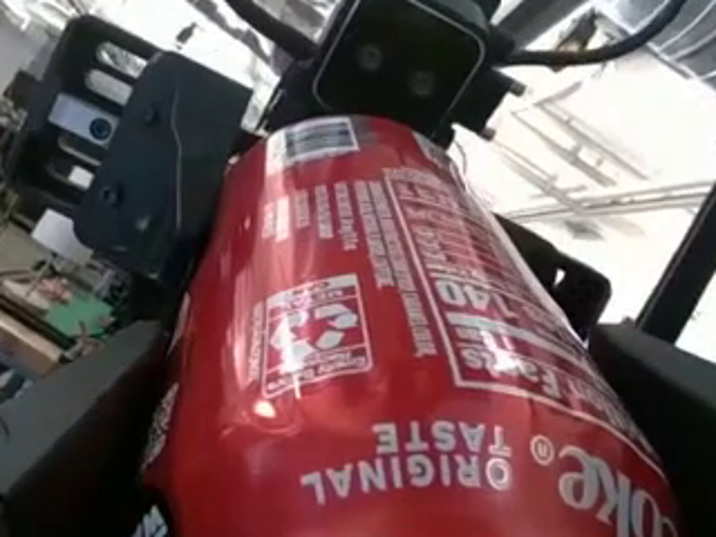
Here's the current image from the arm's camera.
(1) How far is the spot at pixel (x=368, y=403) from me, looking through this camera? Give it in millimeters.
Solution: ~72mm.
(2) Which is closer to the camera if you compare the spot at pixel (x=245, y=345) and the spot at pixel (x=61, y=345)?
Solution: The spot at pixel (x=245, y=345).
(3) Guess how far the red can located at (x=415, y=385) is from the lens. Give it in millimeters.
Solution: ~74mm.
